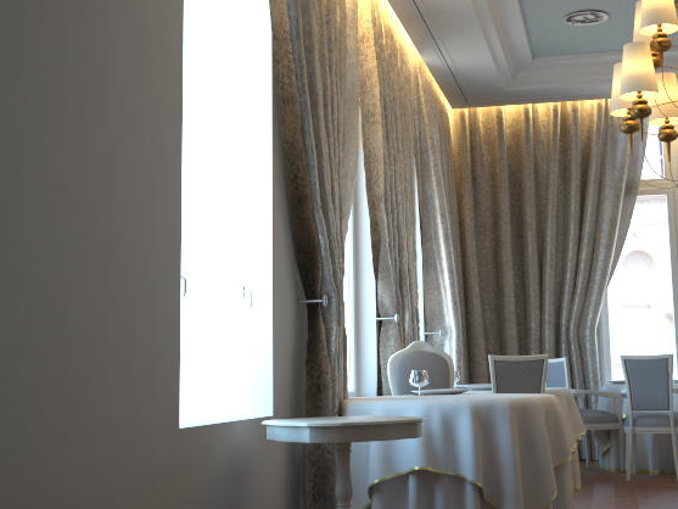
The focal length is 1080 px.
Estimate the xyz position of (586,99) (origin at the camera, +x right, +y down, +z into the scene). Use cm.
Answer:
(284, -178, 1221)

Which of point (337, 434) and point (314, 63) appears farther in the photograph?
point (314, 63)

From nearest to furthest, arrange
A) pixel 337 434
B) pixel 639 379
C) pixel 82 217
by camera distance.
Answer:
pixel 82 217
pixel 337 434
pixel 639 379

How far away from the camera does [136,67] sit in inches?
178

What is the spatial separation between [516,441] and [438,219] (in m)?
4.90

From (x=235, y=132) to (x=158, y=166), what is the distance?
173cm

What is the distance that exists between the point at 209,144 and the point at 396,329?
3.12 metres

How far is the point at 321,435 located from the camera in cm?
515

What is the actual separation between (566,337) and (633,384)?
2356mm

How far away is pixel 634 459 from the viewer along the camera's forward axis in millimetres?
10067

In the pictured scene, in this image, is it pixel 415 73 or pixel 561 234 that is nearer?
pixel 415 73

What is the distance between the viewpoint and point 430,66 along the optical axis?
10.8m

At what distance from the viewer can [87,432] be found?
4016mm

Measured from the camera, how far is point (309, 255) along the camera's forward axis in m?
6.65

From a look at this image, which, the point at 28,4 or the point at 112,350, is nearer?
the point at 28,4

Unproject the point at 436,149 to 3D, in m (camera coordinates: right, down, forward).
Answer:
(0.99, -1.07, 10.91)

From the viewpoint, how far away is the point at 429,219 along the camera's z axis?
11.1 metres

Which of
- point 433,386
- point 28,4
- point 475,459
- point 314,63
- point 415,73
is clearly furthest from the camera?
point 415,73

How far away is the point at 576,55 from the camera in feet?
37.2

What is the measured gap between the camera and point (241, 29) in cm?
646

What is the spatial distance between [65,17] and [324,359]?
3158 millimetres

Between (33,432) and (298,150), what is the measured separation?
314 cm

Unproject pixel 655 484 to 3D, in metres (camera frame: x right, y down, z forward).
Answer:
(2.72, 1.97, 9.24)
